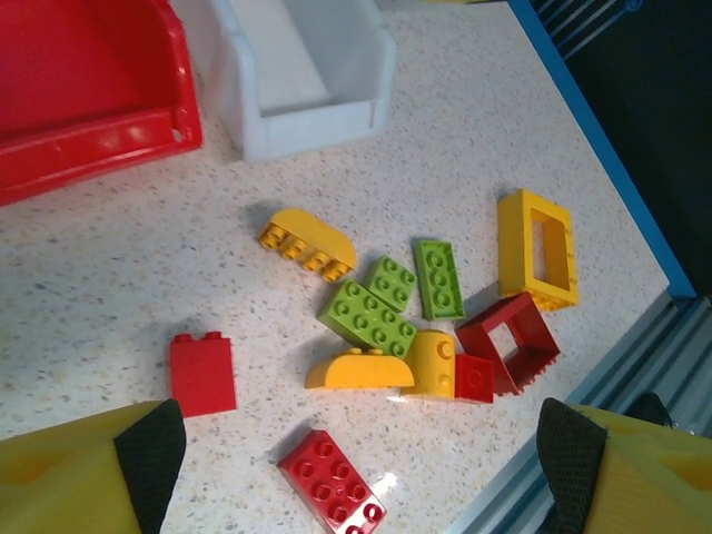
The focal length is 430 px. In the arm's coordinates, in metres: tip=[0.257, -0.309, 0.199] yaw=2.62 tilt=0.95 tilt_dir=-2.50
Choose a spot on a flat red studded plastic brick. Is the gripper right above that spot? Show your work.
Flat red studded plastic brick: at (332, 481)
Going straight down, the gripper lands at: (205, 430)
Offset right in the picture ≈ 0.072 m
Offset up in the picture ≈ -0.027 m
Picture right, in the arm's axes = (cos(yaw), sin(yaw)) = (cos(2.62), sin(2.62)) = (-0.867, 0.498)
Picture up, in the arm's axes = (-sin(yaw), cos(yaw)) = (-0.498, -0.867)
Move = offset right × picture right + offset up × picture up = 0.072 × (-0.867, 0.498) + (-0.027) × (-0.498, -0.867) = (-0.049, 0.059) m
Goal = tip + move = (0.257, -0.309) + (-0.049, 0.059) = (0.208, -0.250) m
Length of the move = √((-0.049)² + 0.059²) = 0.077 m
Lined up (within 0.02 m)? 0.077 ≥ 0.02, so no
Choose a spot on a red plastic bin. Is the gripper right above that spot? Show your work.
Red plastic bin: at (78, 100)
Going straight down, the gripper lands at: (205, 430)
Offset right in the picture ≈ -0.102 m
Offset up in the picture ≈ 0.188 m
Picture right, in the arm's axes = (cos(yaw), sin(yaw)) = (cos(2.62), sin(2.62)) = (-0.867, 0.498)
Picture up, in the arm's axes = (-sin(yaw), cos(yaw)) = (-0.498, -0.867)
Move = offset right × picture right + offset up × picture up = -0.102 × (-0.867, 0.498) + 0.188 × (-0.498, -0.867) = (-0.005, -0.214) m
Goal = tip + move = (0.257, -0.309) + (-0.005, -0.214) = (0.252, -0.523) m
Length of the move = √((-0.005)² + (-0.214)²) = 0.214 m
Lined up (within 0.02 m)? 0.214 ≥ 0.02, so no
